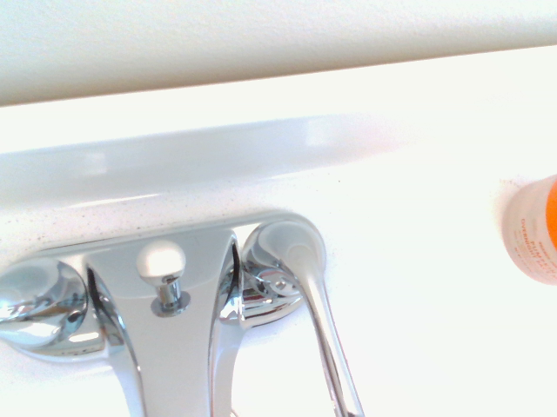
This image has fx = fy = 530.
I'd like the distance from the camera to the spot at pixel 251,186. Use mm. The camera is 299 mm from the spot at pixel 251,186.
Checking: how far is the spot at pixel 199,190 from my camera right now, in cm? The spot at pixel 199,190 sits about 29.9 cm away.
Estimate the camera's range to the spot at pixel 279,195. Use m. Looks like 0.298 m.
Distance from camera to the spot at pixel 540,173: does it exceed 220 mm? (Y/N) Y.
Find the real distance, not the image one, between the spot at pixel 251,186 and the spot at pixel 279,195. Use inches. approx 0.7 in
